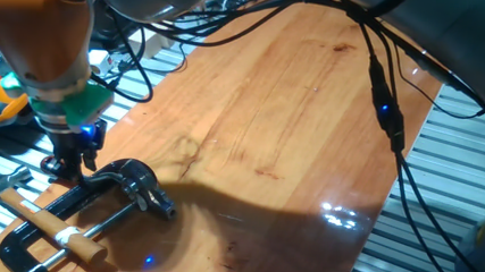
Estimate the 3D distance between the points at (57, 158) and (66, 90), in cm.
17.6
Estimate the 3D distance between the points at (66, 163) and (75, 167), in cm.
1.8
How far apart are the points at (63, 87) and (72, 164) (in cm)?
21.3
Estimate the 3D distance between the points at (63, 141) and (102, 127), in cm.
10.4
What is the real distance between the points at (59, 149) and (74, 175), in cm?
8.1
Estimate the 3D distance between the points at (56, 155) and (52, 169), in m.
0.024
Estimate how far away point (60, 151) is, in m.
0.844
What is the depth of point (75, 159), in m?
0.878
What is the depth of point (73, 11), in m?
0.627
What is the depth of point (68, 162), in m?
0.889
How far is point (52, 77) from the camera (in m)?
0.685
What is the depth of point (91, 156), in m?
0.941
